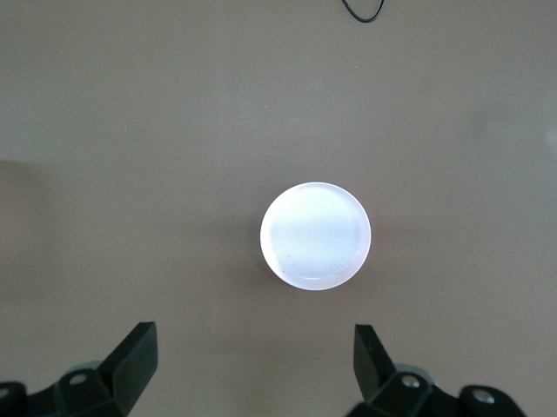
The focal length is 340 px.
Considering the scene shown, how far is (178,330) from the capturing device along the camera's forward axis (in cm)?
60.7

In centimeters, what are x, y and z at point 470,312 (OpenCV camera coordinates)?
(33.5, 18.1, 59.0)

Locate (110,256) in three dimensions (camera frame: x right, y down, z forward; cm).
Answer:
(-30.2, 8.3, 59.3)

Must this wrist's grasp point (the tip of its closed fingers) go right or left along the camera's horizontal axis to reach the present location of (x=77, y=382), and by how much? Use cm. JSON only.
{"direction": "left", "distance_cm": 5.2}

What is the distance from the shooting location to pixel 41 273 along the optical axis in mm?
600

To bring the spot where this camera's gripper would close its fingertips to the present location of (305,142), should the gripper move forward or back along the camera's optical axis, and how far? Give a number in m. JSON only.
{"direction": "forward", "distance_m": 0.399}

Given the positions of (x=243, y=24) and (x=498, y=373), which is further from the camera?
(x=498, y=373)

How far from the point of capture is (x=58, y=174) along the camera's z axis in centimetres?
57.8

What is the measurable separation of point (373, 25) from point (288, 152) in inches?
9.60

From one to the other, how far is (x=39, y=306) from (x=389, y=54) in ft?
2.470

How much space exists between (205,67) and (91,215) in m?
0.322

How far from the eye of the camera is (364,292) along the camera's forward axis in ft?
1.936

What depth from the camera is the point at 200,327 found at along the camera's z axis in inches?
23.85

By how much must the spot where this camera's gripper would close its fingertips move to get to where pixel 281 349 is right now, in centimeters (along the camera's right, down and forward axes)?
(1.2, 19.3, 44.3)

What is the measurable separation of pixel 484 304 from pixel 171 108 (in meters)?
0.637

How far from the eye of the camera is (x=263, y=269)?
590mm

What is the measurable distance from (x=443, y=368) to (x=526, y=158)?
0.394 metres

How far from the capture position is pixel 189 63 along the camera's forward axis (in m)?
0.551

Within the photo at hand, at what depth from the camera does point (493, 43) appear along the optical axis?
535 millimetres

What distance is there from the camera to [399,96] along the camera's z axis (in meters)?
0.549

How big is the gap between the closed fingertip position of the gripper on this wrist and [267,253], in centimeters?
41.0

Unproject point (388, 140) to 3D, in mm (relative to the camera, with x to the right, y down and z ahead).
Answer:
(179, -116, 558)

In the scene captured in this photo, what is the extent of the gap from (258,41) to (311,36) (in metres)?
0.086

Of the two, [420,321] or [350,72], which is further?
[420,321]
